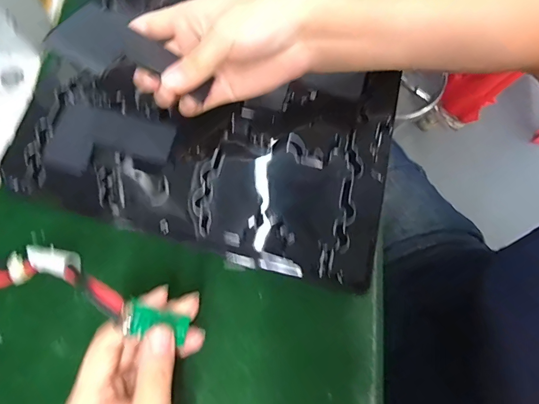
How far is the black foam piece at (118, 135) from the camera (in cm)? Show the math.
Edge pixels: (51, 133), (166, 160)
Real span: about 9.6 cm
Apparent span = sqrt((166 - 51)^2 + (160 - 133)^2) = 118 px
Focal length: about 380 px
Depth = focal length * real span / apparent span = 380 * 9.6 / 118 = 30.9 cm
